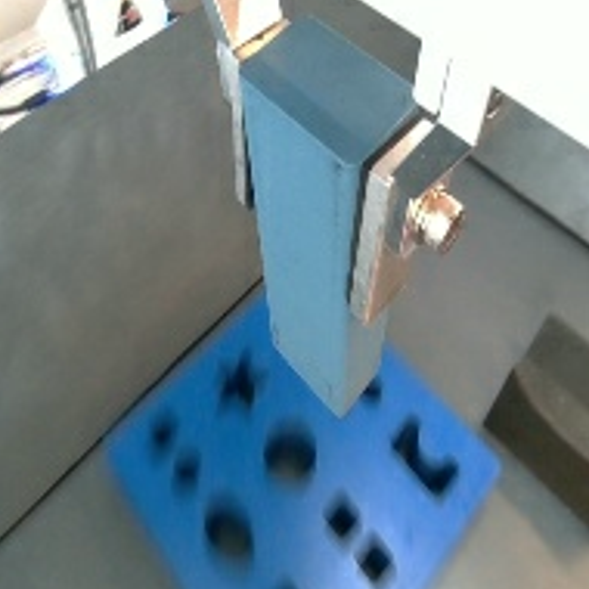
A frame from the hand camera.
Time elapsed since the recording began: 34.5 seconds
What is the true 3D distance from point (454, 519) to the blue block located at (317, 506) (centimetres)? About 10.4 centimeters.
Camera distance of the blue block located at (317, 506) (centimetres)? About 36.7 centimeters.
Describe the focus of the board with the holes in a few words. Slightly blurry, out of focus
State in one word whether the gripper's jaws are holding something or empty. Holding
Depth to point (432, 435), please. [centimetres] About 39.5 centimeters.
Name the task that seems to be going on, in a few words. Inserting a block into a shaped hole
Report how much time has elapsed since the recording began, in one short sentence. 34.5 seconds have elapsed since the recording began.
